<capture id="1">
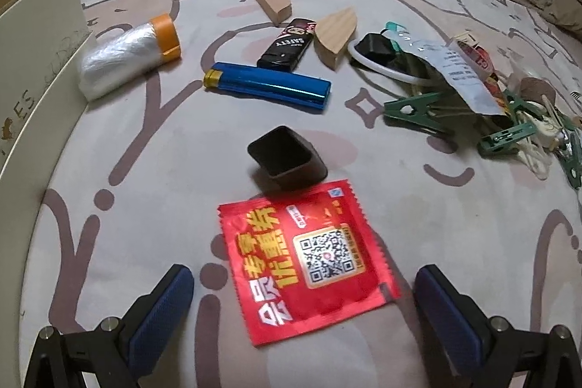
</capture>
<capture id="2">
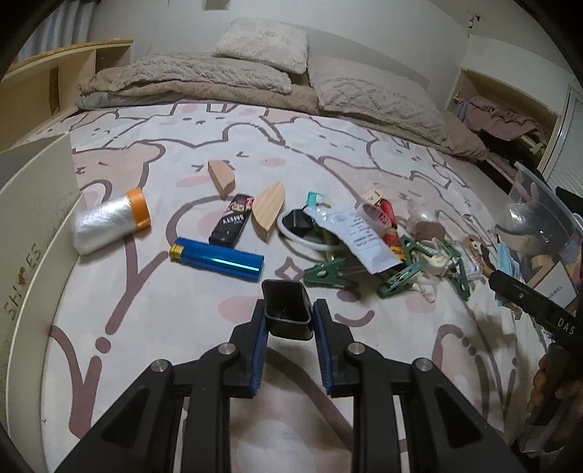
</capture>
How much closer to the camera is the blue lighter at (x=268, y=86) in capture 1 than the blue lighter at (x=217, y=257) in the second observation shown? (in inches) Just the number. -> 1.0
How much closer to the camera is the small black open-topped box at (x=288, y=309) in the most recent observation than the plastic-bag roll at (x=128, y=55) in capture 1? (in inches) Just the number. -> 1.3
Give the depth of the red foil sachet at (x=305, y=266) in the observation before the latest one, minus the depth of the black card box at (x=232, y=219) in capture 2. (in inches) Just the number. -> -4.3
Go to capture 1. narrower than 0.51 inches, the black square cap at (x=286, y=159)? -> no
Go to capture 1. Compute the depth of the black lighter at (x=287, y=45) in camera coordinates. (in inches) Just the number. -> 7.0
